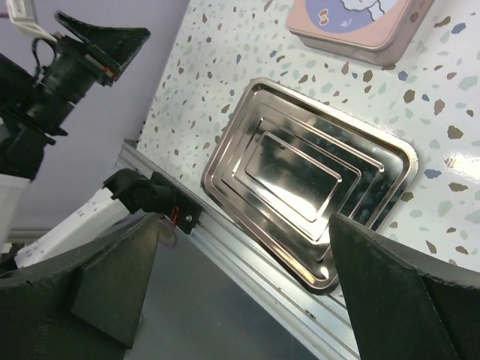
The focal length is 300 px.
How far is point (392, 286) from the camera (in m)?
0.086
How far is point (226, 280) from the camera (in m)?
0.561
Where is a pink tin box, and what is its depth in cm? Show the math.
Location: (367, 30)
Edges: (292, 33), (414, 33)
Size in the image = 414 − 292 = 122 px
True size ≈ 17.4 cm
Distance from the camera = focal length × true size ÷ size in the image = 300 × 17.4 ÷ 122 = 42.8 cm
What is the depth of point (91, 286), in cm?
8.5
